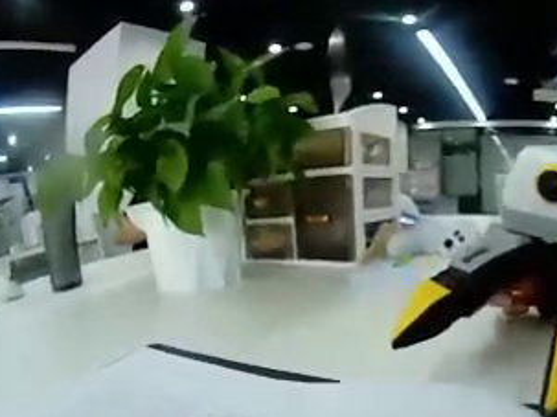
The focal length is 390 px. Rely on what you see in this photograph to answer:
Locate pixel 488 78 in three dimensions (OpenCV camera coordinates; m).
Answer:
(2.638, -1.915, 4.535)

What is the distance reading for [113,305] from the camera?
490 millimetres

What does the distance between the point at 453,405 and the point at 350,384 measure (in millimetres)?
63

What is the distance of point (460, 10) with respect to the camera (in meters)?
3.267

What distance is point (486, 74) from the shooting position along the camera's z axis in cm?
445.7

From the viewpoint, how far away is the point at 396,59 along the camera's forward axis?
4.446 metres

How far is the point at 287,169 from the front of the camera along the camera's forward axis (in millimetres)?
604

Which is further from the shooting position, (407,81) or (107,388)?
(407,81)

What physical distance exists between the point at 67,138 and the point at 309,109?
12.243 ft

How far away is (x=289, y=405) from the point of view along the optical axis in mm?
193

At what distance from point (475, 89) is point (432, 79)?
2.186 ft

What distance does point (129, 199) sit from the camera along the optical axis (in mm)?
532

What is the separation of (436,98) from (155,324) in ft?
19.042

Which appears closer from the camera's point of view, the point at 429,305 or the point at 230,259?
the point at 429,305

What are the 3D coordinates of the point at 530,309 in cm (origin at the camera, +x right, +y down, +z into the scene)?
(21.8, 8.2, 28.0)

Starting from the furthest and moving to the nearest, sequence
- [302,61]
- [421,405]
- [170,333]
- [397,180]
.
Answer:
1. [302,61]
2. [397,180]
3. [170,333]
4. [421,405]

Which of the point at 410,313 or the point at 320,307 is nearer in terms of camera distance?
the point at 410,313

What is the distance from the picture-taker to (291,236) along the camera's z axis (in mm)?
638

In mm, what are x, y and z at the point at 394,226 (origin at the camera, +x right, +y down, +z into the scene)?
(192, 29, 630)

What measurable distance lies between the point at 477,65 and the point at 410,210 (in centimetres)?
456.3

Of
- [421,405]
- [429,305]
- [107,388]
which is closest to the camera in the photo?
[421,405]

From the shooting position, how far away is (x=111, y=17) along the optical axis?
10.423ft

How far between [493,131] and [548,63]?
4.718 ft
